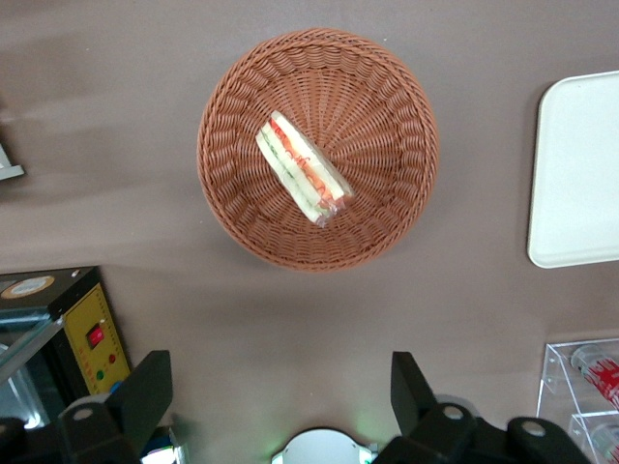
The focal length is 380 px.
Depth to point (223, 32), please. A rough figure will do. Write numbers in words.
four hundred fifty-five millimetres

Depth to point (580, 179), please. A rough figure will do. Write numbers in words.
five hundred eighteen millimetres

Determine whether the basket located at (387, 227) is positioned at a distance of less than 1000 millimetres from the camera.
yes

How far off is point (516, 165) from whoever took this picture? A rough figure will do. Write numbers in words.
five hundred thirteen millimetres

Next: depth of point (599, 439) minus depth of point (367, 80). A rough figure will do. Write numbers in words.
one hundred twenty-nine millimetres

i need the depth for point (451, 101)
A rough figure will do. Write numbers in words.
four hundred eighty-three millimetres

